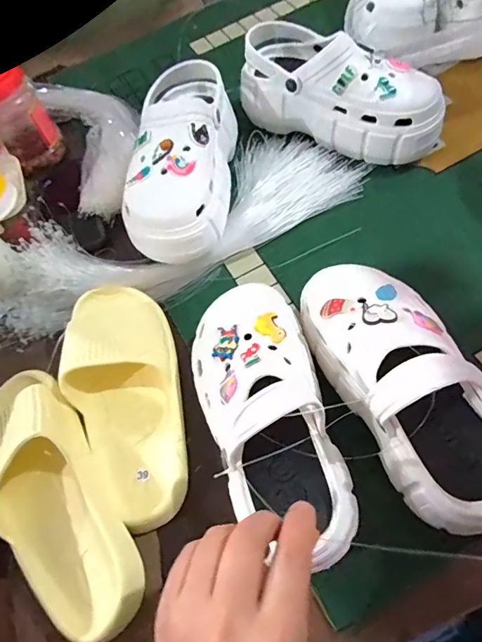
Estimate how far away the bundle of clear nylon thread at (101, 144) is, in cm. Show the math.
Edge pixels: (60, 85), (107, 221)
Real size: about 20.7 cm
Size in pixels = sqrt((107 - 60)^2 + (221 - 85)^2) = 144 px
Focal length: about 440 px
Distance from the camera = focal length * real size / size in pixels = 440 * 20.7 / 144 = 63.2 cm
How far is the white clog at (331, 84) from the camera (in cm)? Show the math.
Edge pixels: (244, 60), (443, 124)
Real size: about 25.3 cm
Size in pixels = sqrt((443 - 244)^2 + (124 - 60)^2) = 209 px
Distance from the camera = focal length * real size / size in pixels = 440 * 25.3 / 209 = 53.3 cm
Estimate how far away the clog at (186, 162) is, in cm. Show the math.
Edge pixels: (194, 59), (168, 264)
Real size: about 23.9 cm
Size in pixels = sqrt((194 - 168)^2 + (264 - 59)^2) = 207 px
Distance from the camera = focal length * real size / size in pixels = 440 * 23.9 / 207 = 50.8 cm
